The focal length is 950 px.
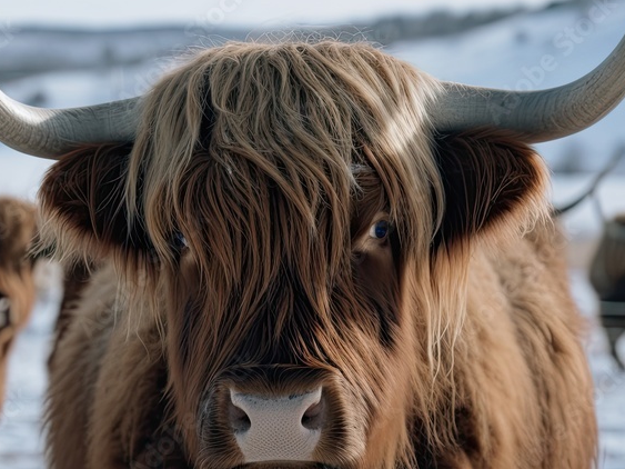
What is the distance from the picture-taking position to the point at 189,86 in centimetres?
200

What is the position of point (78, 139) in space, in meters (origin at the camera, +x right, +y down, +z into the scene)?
(-0.52, -0.21, 2.10)

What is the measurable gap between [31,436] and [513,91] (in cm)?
566

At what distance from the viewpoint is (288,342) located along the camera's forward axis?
68.0 inches

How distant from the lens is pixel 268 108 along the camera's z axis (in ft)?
6.34

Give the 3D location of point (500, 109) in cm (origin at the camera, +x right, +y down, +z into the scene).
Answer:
(40, -26, 206)

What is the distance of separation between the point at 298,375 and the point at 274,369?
1.7 inches

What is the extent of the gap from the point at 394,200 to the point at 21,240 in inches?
149

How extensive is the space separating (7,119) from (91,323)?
41.2 inches

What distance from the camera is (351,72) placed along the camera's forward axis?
6.62 feet

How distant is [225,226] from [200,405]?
35cm

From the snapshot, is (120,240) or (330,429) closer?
(330,429)

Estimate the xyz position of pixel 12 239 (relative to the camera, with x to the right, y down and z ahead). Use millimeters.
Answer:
(-1677, 26, 5217)

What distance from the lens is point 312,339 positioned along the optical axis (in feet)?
5.70

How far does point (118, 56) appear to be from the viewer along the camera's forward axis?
41.0m

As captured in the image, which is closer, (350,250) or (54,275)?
(350,250)

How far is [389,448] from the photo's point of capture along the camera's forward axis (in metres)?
1.96

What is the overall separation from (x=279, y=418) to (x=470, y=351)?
0.76 meters

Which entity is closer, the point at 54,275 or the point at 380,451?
the point at 380,451

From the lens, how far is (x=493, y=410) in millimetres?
2172

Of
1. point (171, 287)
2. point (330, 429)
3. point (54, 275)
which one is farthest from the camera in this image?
point (54, 275)

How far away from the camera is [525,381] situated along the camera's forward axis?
8.08ft

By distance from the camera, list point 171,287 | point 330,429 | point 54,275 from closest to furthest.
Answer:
point 330,429
point 171,287
point 54,275
